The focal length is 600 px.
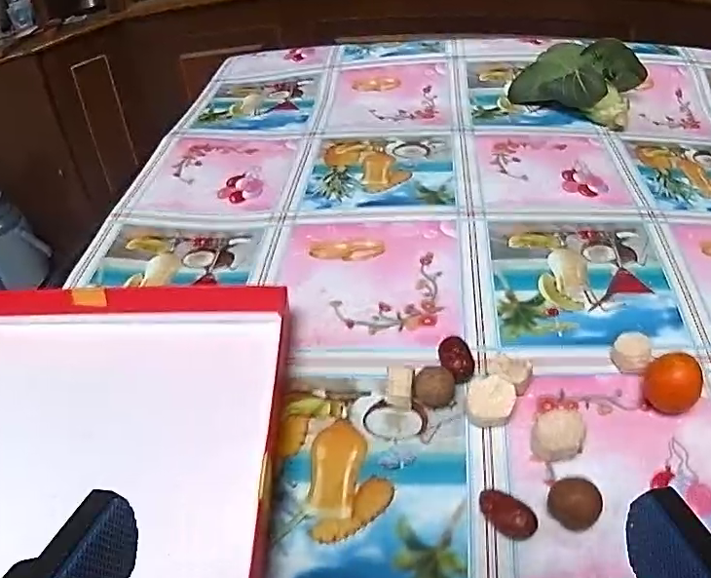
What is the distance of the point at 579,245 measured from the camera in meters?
0.436

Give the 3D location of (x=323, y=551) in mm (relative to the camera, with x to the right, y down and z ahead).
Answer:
(-16, 124, 268)

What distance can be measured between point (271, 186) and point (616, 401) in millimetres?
339

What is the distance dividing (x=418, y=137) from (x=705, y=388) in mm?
361

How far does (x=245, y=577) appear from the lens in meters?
0.254

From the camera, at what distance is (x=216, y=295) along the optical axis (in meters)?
0.378

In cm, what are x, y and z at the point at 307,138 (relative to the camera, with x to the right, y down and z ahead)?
(-4.8, -14.8, 58.5)

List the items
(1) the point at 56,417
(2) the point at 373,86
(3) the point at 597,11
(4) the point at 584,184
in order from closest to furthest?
(1) the point at 56,417, (4) the point at 584,184, (2) the point at 373,86, (3) the point at 597,11

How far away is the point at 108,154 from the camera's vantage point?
153.4 centimetres

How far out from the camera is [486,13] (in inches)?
50.55

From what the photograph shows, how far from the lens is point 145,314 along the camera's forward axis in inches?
15.33

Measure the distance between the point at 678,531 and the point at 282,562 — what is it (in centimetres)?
22.3

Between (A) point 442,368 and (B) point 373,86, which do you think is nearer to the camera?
(A) point 442,368

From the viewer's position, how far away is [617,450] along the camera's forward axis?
29.2 centimetres

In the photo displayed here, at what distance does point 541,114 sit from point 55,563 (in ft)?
2.037

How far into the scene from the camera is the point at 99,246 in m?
0.464

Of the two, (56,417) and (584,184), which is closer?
(56,417)

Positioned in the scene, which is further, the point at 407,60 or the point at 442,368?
the point at 407,60

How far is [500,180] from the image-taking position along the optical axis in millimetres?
509

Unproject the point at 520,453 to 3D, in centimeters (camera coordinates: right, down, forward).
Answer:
(8.6, 8.5, 29.8)

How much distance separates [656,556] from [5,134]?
1.667 meters

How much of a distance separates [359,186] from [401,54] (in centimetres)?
27.5

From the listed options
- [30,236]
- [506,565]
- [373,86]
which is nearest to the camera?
[506,565]
